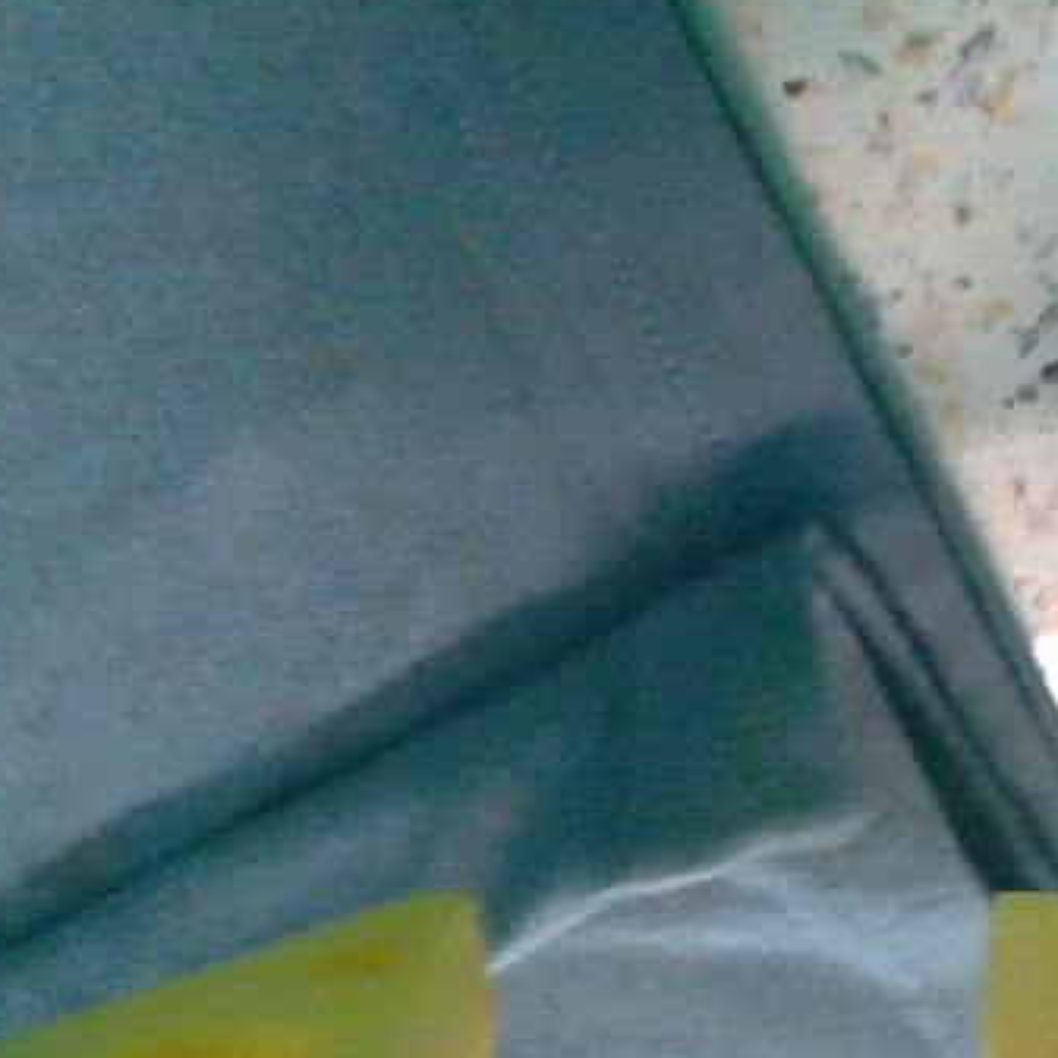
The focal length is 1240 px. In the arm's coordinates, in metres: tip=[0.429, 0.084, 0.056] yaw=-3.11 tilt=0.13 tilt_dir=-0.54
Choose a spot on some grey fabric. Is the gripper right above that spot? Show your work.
Grey fabric: at (694, 823)
Where the gripper would land: (768, 719)
Offset right in the picture ≈ -0.007 m
Offset up in the picture ≈ -0.013 m
Picture right, in the arm's axes = (cos(yaw), sin(yaw)) = (cos(-3.11), sin(-3.11)) = (-1.000, -0.032)
Picture up, in the arm's axes = (-sin(yaw), cos(yaw)) = (0.032, -1.000)
Move = offset right × picture right + offset up × picture up = -0.007 × (-1.000, -0.032) + (-0.013) × (0.032, -1.000) = (0.007, 0.013) m
Goal = tip + move = (0.429, 0.084) + (0.007, 0.013) = (0.436, 0.097) m
Length of the move = √(0.007² + 0.013²) = 0.015 m
Lined up (within 0.02 m)? 0.015 < 0.02, so yes
